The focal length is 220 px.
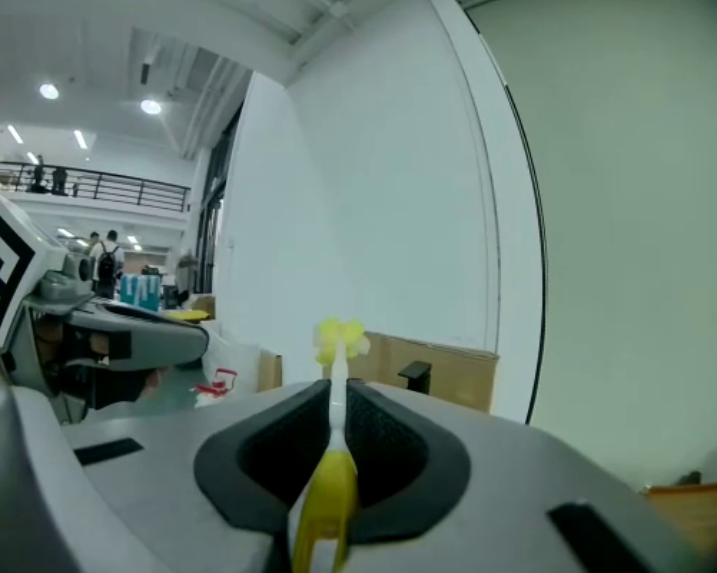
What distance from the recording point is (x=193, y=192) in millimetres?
4313

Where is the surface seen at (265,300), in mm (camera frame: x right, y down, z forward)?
(-560, 87, 1231)

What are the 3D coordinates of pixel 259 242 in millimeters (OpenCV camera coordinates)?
(-662, -289, 1336)

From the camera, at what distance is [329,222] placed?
2.904 ft

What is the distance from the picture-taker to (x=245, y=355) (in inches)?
44.52

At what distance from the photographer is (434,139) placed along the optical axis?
592 mm

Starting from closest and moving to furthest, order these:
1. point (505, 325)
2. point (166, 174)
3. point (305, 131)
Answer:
point (505, 325) < point (305, 131) < point (166, 174)

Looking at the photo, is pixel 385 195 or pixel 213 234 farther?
pixel 213 234

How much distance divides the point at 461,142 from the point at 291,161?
0.994 meters

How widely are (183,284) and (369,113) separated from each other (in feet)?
15.112

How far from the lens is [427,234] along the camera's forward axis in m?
0.614

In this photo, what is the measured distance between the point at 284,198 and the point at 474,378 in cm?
123.4

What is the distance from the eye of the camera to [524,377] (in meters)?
0.413

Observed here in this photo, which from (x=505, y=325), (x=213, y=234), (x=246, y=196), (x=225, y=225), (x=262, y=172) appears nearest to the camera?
(x=505, y=325)

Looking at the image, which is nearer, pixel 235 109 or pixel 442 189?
pixel 442 189

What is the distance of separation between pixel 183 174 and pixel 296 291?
21.030 feet

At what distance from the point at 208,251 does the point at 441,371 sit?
4174 mm

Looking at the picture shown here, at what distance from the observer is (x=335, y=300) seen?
84.2cm

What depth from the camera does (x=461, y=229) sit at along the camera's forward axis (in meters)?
0.548

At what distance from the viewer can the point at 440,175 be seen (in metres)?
0.584

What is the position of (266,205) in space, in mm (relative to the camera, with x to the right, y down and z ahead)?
(-609, -538, 1299)

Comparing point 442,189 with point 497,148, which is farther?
point 442,189

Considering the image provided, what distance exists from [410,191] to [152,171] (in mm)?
6866
